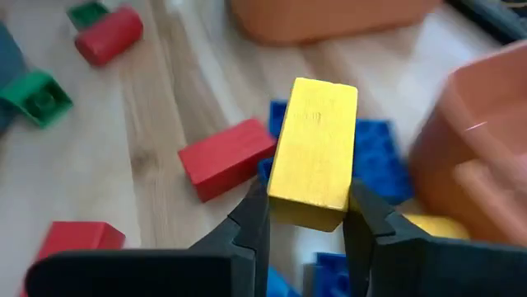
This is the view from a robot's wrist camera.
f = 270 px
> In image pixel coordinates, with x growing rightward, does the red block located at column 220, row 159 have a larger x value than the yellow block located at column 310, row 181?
no
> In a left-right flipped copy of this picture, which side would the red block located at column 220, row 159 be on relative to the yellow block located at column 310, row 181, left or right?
right
